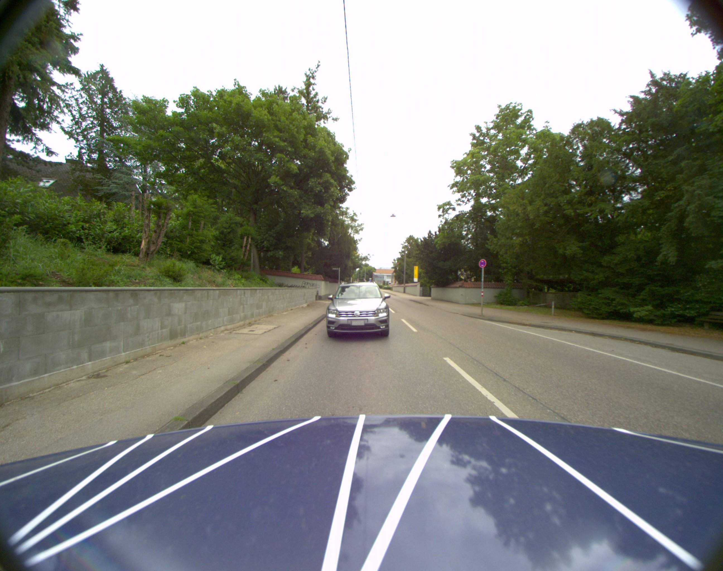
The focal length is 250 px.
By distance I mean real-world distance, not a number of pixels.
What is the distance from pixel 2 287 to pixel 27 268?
1.13 metres

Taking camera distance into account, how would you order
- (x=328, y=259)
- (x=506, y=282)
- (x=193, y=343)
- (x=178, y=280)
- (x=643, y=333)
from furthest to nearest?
(x=328, y=259), (x=506, y=282), (x=643, y=333), (x=178, y=280), (x=193, y=343)

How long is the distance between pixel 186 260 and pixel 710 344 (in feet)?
58.0

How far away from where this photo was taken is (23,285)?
367 cm

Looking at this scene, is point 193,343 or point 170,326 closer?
point 170,326

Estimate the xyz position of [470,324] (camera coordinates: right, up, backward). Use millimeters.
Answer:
(4741, -1576, -11159)

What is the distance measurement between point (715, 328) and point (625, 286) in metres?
3.53

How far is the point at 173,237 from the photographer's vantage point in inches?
372

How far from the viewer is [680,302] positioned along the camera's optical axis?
991cm

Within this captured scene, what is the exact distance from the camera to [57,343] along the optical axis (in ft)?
10.7

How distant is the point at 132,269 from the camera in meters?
7.34

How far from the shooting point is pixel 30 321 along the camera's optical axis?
2.98 meters

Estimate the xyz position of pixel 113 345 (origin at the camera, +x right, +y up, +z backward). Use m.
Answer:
(-3.90, -0.89, -3.98)

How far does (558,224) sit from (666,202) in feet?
12.0

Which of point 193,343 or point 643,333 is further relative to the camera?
point 643,333

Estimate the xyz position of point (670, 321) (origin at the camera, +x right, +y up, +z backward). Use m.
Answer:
(13.04, -1.42, -10.76)

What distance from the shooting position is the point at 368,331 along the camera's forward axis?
6737 mm

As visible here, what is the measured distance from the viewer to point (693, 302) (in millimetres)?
9768

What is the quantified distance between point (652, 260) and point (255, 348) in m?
16.0

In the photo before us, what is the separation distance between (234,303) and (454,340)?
6698mm

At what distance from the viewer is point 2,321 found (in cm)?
275

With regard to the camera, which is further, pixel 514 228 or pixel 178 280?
pixel 514 228

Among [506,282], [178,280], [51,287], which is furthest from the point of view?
[506,282]
